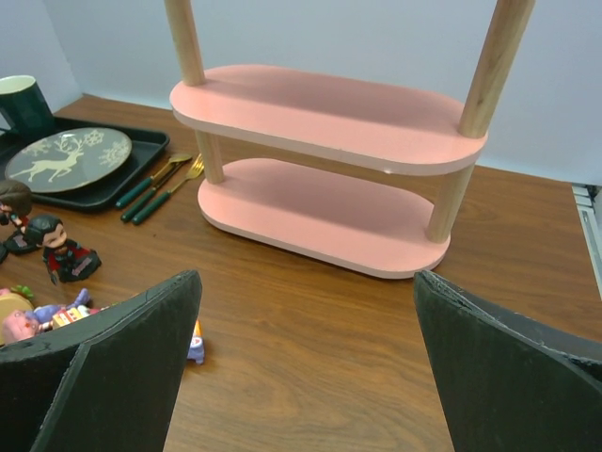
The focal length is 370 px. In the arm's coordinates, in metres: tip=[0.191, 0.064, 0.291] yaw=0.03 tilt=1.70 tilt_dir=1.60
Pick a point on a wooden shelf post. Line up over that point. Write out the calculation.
Wooden shelf post: pixel (513, 21)
Spot straight below the gripper: below the image
Error right in the image ≈ 0.177 m
Error up in the image ≈ 0.253 m
Image right, in the arm's axes = (cos(yaw), sin(yaw)) = (cos(0.03), sin(0.03)) = (1.000, 0.030)
Image up, in the arm's axes = (-sin(yaw), cos(yaw)) = (-0.030, 1.000)
Move = error right × image right + error up × image up = 0.177 × (1.000, 0.030) + 0.253 × (-0.030, 1.000) = (0.169, 0.258) m
Target = tip + move = (0.191, 0.064) + (0.169, 0.258) = (0.360, 0.322) m
Distance to move = √(0.169² + 0.258²) = 0.308 m
Lined up already (within 0.02 m)? 0.308 ≥ 0.02, so no
